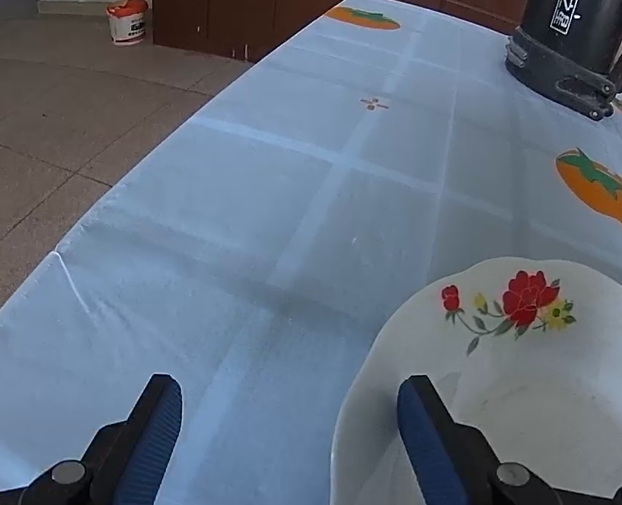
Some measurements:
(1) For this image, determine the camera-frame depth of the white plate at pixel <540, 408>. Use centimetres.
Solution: 14.7 centimetres
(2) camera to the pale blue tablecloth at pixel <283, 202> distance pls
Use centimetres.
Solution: 21.6 centimetres
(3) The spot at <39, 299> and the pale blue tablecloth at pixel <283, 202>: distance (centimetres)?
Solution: 12.0 centimetres
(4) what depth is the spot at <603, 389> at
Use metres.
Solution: 0.151 metres
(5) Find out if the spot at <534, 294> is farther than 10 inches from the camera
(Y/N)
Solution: N
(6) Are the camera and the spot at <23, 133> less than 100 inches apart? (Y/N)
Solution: Y
